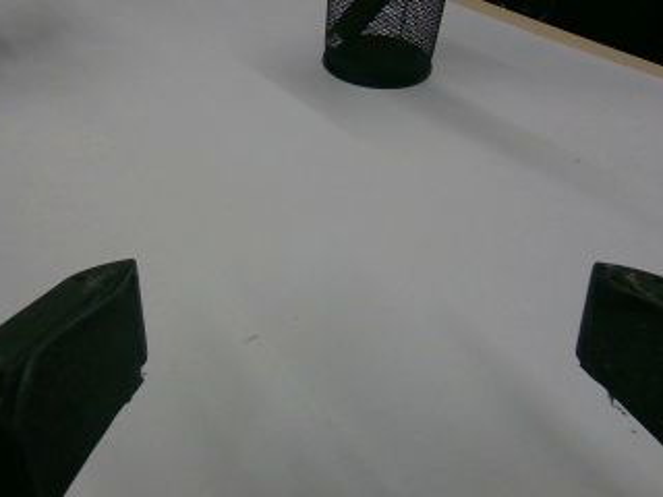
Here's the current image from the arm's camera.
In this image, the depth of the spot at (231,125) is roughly 27.3 cm.
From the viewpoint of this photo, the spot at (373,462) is 14.0 cm away.
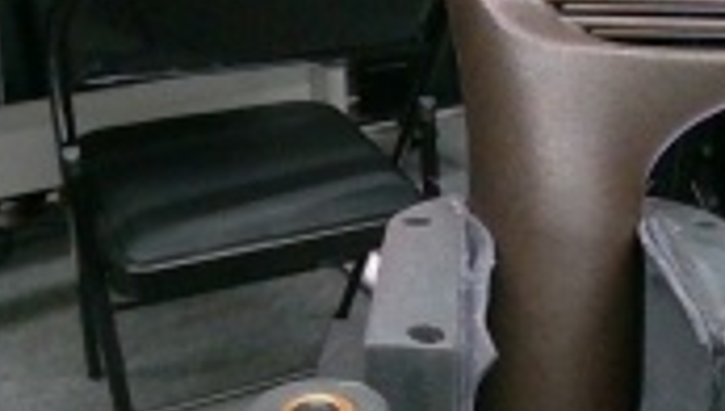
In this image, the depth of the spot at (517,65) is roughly 9.9 cm.
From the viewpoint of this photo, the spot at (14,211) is 199.3 cm away.
